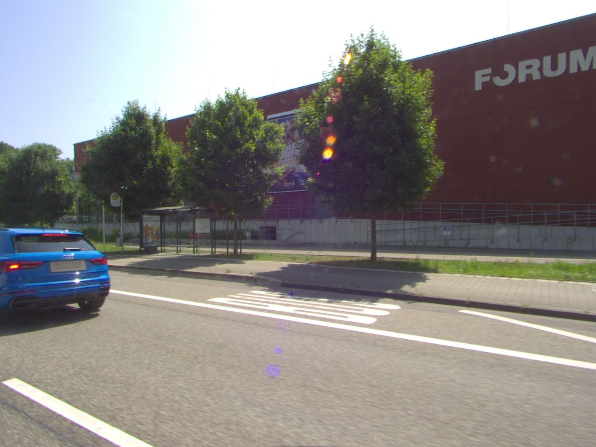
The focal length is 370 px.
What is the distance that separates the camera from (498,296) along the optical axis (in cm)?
810

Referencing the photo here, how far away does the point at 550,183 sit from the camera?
67.4 ft

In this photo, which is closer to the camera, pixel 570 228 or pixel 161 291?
pixel 161 291

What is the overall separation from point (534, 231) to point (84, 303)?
20957 millimetres

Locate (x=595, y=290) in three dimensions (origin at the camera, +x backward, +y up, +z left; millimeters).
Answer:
(-8267, -1469, -6795)

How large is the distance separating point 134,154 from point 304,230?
1259 centimetres

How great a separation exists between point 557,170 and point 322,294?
18442 millimetres

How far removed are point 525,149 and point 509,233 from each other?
5013mm

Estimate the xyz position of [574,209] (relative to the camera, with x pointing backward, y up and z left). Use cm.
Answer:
(-1993, 73, -1519)

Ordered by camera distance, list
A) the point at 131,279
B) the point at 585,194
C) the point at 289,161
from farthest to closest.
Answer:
1. the point at 289,161
2. the point at 585,194
3. the point at 131,279

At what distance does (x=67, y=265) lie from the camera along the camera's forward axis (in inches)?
246

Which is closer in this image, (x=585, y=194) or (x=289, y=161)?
(x=585, y=194)

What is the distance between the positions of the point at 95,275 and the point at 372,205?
29.3 ft

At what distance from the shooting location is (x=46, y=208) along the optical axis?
3073 centimetres

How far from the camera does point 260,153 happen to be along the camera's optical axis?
17.9 metres

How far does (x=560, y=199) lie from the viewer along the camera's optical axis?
20285 mm

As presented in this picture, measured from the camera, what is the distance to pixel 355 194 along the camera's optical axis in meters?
12.8

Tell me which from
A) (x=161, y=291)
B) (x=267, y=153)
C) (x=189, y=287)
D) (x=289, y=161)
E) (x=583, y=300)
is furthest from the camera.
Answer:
(x=289, y=161)

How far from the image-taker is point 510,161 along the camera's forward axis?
21.6 metres

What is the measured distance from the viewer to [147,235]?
822 inches

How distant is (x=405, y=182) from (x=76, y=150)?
5048 cm

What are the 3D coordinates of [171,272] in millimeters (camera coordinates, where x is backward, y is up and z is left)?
(-13406, -1731, 4628)

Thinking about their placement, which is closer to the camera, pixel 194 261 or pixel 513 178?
pixel 194 261
